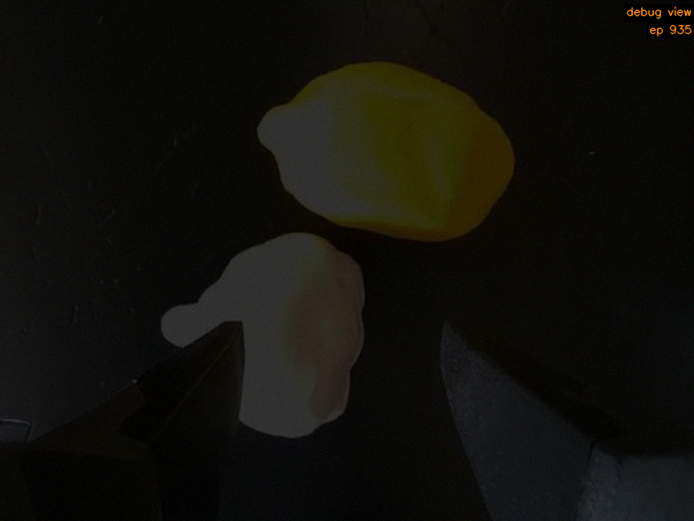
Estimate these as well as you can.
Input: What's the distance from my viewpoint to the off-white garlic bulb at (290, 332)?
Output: 11.7 centimetres
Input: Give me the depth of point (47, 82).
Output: 15.2 centimetres
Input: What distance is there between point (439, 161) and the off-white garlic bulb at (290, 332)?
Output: 5.4 centimetres
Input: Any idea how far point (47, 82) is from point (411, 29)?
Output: 12.0 centimetres
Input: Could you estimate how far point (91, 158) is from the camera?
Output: 15.6 centimetres
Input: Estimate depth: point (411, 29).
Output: 15.1 centimetres
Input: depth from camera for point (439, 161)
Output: 11.5 centimetres
